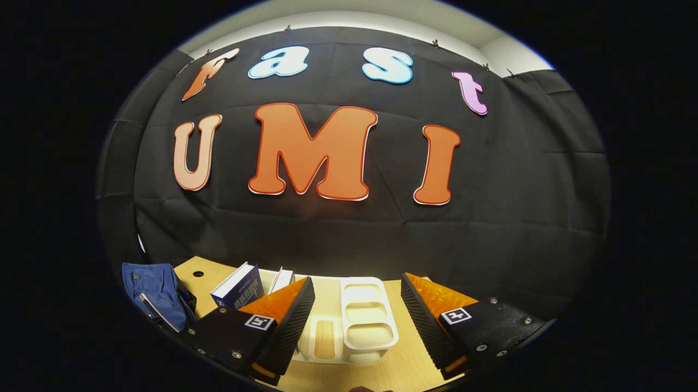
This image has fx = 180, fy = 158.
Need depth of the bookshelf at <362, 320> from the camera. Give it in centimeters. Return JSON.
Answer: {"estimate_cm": 25.6}
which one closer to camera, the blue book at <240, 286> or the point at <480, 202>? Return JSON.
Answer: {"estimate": "blue book at <240, 286>"}
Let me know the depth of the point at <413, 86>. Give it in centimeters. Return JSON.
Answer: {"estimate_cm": 44.7}
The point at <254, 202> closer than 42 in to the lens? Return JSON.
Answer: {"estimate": true}
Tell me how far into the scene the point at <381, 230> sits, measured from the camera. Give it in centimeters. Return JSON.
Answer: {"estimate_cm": 52.8}
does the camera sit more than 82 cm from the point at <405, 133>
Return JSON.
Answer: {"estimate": false}
